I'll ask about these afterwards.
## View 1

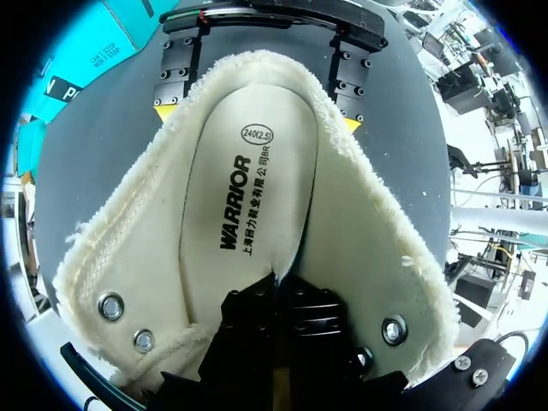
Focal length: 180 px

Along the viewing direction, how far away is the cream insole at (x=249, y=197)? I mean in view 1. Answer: 0.093 m
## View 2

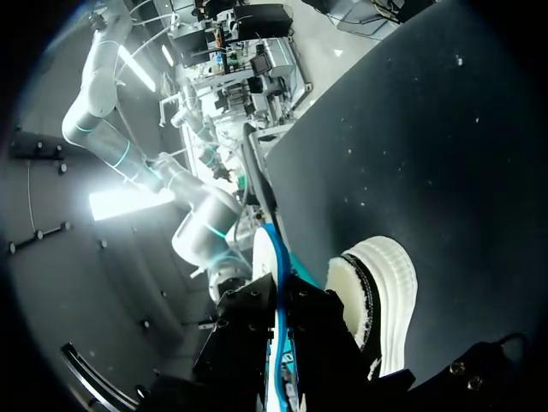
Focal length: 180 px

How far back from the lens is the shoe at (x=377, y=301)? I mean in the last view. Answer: 0.102 m
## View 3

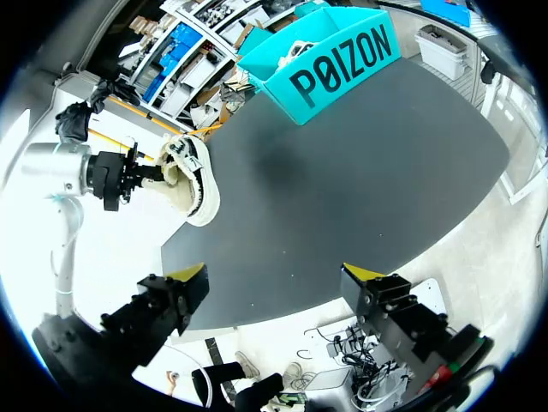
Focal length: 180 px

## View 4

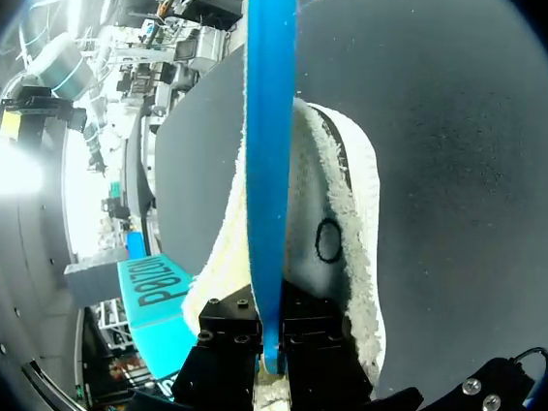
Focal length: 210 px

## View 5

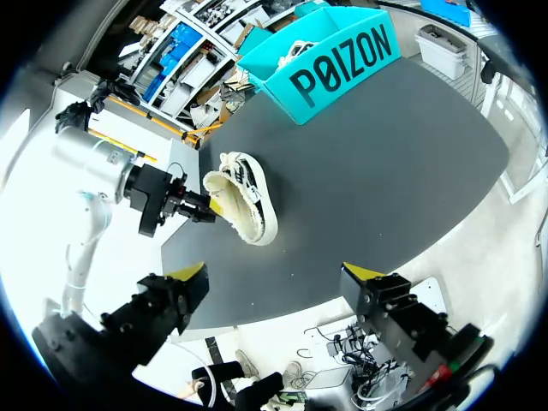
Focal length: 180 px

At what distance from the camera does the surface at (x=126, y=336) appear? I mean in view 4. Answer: 2.568 m
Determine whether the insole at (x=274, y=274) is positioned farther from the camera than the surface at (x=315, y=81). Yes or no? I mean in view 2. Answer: no
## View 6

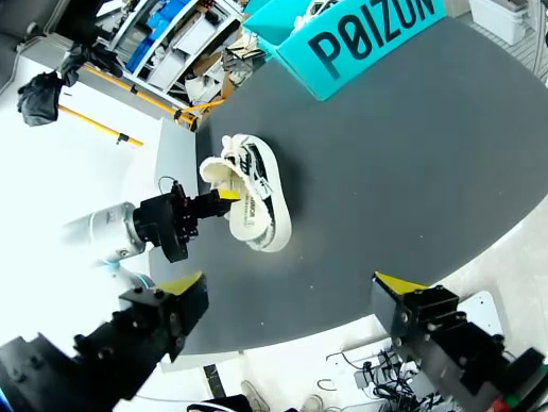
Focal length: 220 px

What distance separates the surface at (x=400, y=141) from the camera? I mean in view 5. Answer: 0.266 m
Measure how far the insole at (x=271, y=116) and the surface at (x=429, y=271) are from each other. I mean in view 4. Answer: 0.130 m
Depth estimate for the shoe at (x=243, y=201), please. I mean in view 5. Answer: 0.372 m
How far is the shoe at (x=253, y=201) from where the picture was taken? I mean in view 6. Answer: 0.372 m
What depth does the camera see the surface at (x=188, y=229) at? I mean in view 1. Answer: 0.089 m
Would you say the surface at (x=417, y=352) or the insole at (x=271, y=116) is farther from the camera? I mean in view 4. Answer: the surface at (x=417, y=352)
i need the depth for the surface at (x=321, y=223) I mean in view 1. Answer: 0.090 m
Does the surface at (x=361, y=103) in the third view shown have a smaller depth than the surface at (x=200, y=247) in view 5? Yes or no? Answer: yes
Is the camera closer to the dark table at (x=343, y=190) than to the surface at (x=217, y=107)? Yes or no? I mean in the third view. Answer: yes
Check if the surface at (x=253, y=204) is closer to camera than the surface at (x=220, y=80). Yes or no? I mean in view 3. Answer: yes
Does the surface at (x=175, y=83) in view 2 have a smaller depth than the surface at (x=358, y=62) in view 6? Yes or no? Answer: no
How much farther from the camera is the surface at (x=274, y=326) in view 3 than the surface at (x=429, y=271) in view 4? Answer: 0.991 m
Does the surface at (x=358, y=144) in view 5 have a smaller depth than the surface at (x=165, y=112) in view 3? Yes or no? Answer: yes
